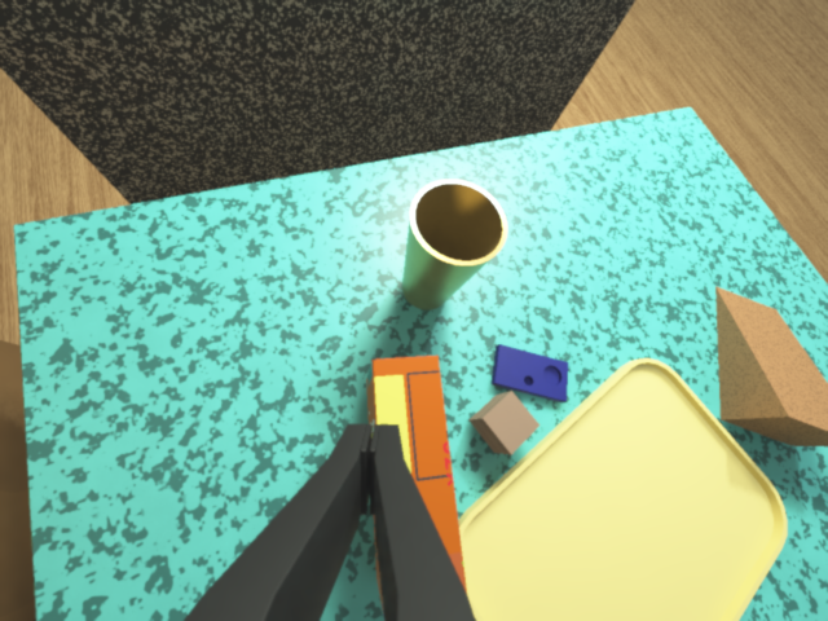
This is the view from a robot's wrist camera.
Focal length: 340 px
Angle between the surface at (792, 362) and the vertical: 70 deg
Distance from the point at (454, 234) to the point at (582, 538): 0.28 m
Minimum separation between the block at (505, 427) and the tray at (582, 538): 0.02 m
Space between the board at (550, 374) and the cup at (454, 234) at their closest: 0.06 m
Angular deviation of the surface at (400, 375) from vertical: 90 deg
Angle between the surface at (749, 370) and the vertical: 0 deg
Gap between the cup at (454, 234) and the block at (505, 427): 0.09 m
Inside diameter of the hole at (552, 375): 0.02 m
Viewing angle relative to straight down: 22 deg
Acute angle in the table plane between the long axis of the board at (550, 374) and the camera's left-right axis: 13 deg
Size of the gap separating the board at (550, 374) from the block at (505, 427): 0.01 m
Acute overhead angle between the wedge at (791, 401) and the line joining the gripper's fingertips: 73 deg
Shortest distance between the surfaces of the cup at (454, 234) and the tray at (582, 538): 0.15 m
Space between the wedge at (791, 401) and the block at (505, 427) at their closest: 0.22 m
